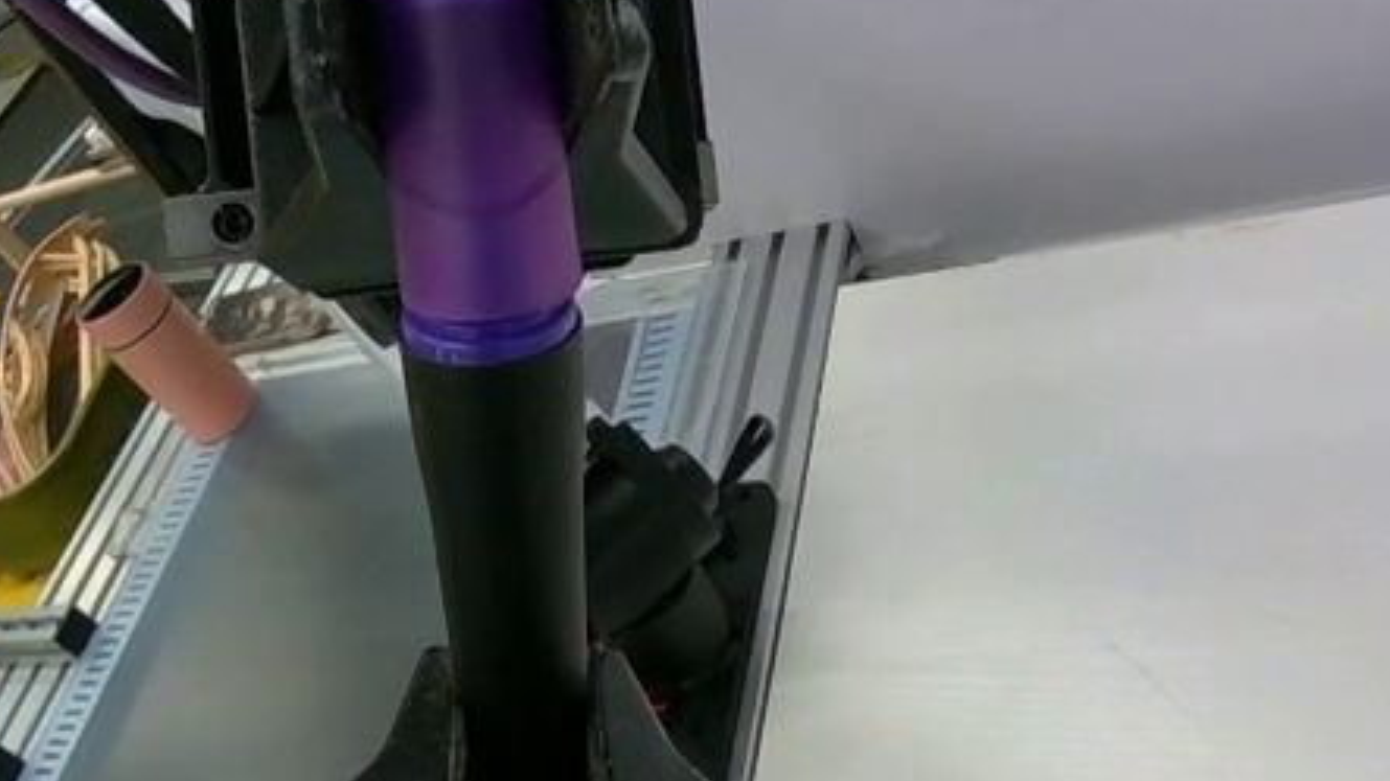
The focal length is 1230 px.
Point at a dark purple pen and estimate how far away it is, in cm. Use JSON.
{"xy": [487, 255], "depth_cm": 10.0}
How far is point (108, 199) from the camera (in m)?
2.068
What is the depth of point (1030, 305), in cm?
66.1
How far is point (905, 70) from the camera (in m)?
0.683
